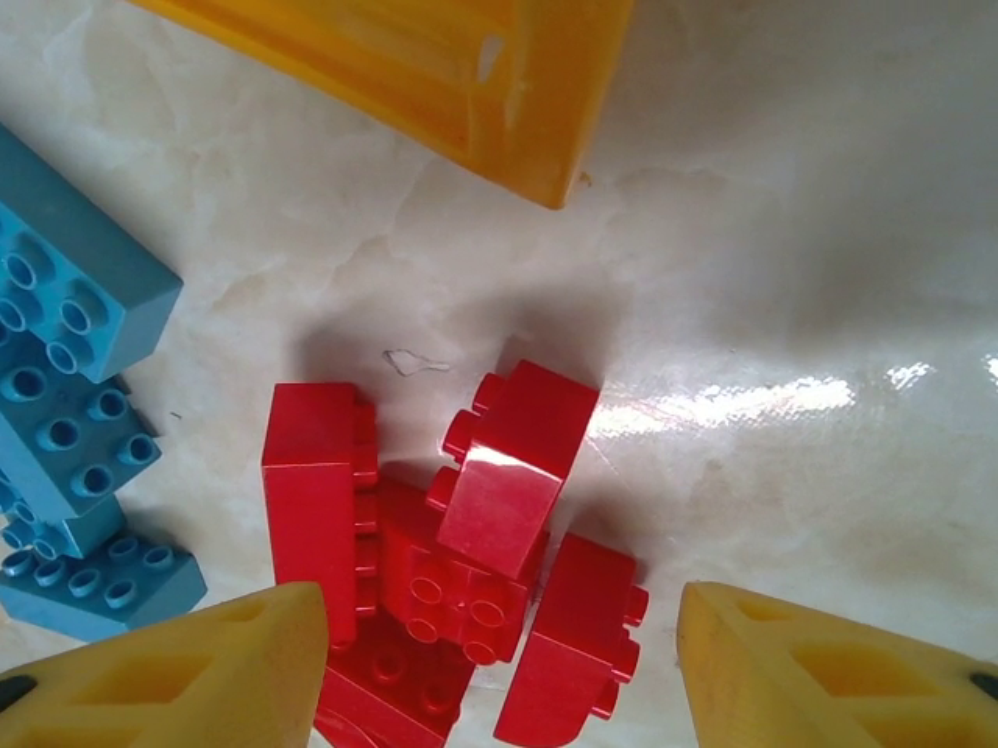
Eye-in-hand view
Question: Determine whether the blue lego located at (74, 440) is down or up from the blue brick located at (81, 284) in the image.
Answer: down

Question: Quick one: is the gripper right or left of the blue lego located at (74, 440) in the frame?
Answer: right

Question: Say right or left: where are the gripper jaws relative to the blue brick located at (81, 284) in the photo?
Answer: right

